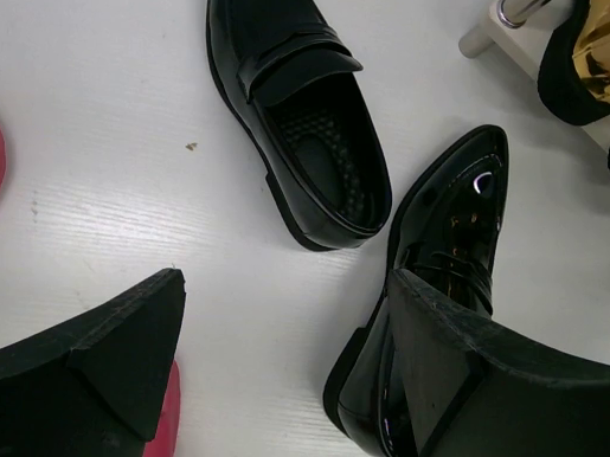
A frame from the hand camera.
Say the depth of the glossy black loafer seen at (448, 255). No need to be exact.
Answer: Around 37 cm.
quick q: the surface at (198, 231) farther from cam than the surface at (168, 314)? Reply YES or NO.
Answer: YES.
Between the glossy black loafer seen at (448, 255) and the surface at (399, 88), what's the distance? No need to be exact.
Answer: Around 18 cm.
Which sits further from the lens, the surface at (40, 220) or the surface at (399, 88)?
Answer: The surface at (399, 88).
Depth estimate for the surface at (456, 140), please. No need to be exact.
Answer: Around 46 cm.
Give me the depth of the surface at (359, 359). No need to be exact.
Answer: Around 37 cm.
